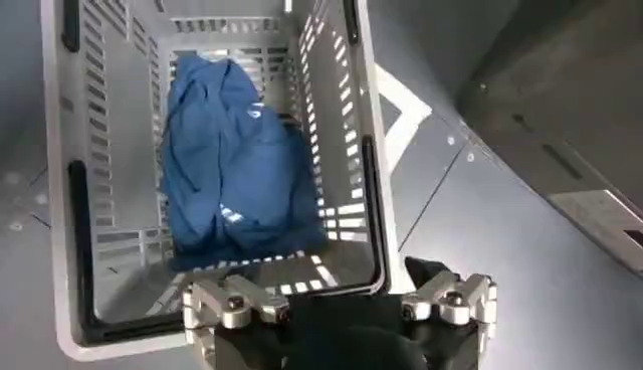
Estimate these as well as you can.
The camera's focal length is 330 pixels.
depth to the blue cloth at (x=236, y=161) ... 0.486 m
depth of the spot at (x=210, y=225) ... 0.471 m
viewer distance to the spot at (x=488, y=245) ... 0.581 m
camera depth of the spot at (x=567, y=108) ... 0.440 m
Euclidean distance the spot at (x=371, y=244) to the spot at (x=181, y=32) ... 0.487 m
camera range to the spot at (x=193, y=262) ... 0.464 m
